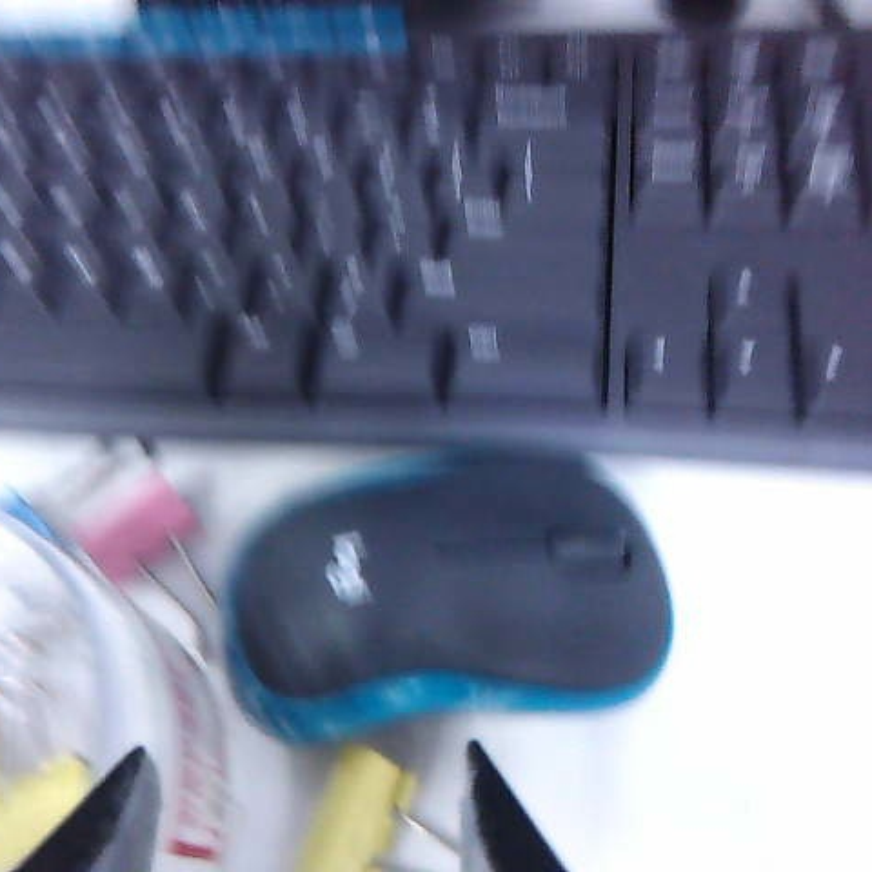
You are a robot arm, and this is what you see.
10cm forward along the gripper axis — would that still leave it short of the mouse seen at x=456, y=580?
nope
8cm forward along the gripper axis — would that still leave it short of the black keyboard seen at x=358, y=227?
yep
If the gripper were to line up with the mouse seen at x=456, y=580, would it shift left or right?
right
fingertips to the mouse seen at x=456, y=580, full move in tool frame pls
right by 2.0cm, then down by 2.6cm, then forward by 5.9cm
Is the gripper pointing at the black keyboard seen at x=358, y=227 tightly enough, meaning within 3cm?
yep
